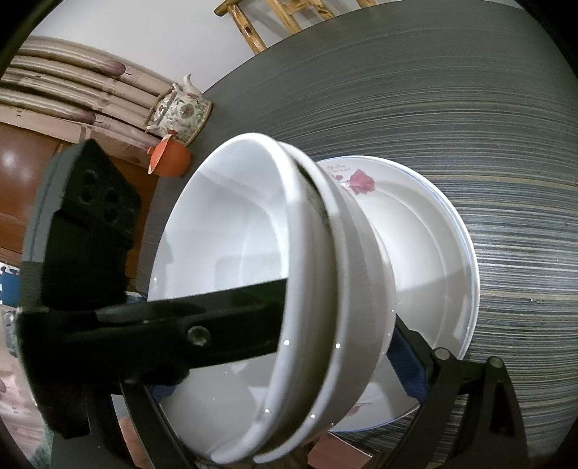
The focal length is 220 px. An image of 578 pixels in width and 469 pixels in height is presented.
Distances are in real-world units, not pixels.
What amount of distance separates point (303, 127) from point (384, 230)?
0.494 ft

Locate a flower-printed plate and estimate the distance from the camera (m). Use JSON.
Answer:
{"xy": [433, 245], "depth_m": 0.119}

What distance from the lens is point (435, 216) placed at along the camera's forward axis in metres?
0.117

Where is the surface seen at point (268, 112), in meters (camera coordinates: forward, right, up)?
(0.267, -0.027, 0.189)

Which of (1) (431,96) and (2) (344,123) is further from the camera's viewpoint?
(2) (344,123)

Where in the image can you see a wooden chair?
(245, 26)

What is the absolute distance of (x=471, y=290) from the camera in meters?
0.096

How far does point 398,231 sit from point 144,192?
1.099 metres

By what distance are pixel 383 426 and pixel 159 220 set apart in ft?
1.761

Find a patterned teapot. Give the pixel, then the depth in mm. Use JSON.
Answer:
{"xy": [180, 112], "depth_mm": 369}

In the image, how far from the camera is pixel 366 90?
0.576ft

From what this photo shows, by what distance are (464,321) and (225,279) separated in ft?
0.491

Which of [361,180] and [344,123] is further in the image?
[344,123]

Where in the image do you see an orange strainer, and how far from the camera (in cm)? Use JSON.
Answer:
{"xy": [169, 156], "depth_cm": 35.3}

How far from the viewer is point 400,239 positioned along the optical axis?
13.4 centimetres

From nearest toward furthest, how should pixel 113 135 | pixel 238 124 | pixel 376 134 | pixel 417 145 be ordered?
pixel 417 145, pixel 376 134, pixel 238 124, pixel 113 135

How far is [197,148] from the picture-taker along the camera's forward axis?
399 millimetres

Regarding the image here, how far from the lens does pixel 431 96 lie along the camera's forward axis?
0.430ft

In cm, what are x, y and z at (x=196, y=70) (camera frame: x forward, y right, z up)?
(63.9, -38.0, 73.7)

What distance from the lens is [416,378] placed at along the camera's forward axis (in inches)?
2.49

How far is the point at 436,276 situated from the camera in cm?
11.5
